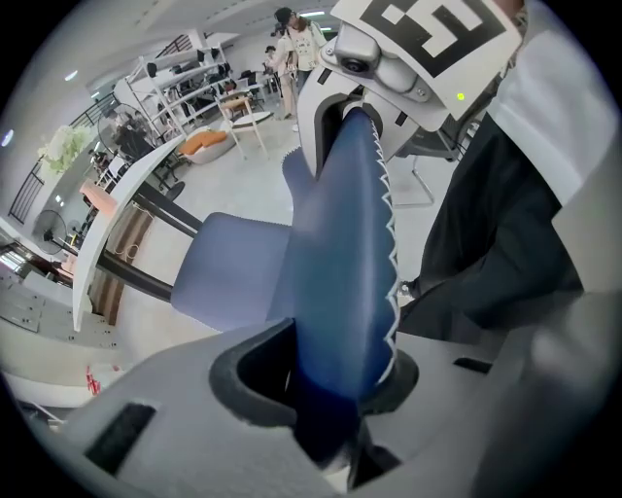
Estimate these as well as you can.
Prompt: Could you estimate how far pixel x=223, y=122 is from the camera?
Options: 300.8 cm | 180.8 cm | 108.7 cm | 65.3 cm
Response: 180.8 cm

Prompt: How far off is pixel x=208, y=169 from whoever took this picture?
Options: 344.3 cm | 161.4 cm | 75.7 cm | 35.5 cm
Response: 161.4 cm

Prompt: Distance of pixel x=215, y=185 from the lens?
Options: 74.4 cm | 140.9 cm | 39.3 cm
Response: 140.9 cm

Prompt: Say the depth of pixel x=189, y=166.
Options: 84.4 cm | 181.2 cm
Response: 181.2 cm

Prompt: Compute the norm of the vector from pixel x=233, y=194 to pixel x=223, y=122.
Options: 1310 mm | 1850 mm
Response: 1850 mm

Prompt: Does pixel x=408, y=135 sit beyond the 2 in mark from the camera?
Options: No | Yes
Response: Yes

